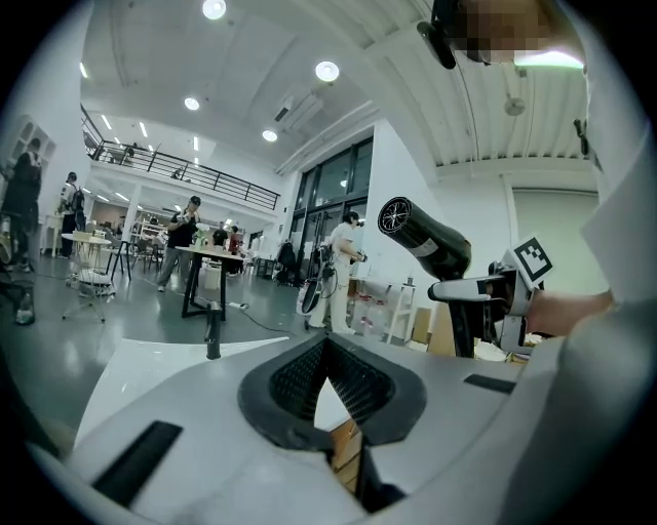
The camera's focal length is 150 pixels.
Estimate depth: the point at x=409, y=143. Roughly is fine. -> ~5 feet
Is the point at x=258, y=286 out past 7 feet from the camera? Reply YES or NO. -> YES
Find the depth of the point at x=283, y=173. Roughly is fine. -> ~21 feet
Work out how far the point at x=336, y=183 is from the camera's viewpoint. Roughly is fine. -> ~15 feet
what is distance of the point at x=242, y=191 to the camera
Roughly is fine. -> ~18 feet
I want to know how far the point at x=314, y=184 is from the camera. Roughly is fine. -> ~17 feet
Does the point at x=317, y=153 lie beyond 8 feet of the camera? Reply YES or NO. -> YES
